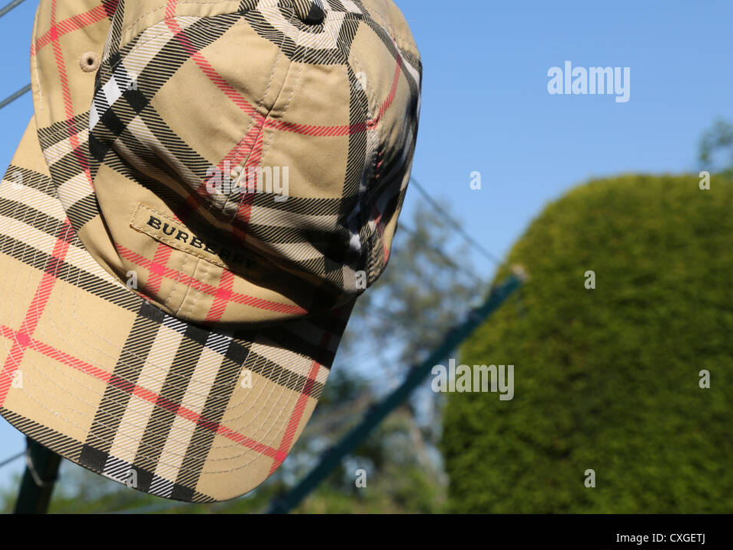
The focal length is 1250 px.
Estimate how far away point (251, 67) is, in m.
0.54
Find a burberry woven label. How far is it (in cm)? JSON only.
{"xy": [186, 238], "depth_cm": 57.8}
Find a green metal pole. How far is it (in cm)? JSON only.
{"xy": [396, 396], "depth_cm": 134.3}
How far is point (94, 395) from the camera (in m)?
0.58
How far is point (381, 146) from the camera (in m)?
0.57
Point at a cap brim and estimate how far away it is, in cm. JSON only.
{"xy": [125, 360], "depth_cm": 58.1}
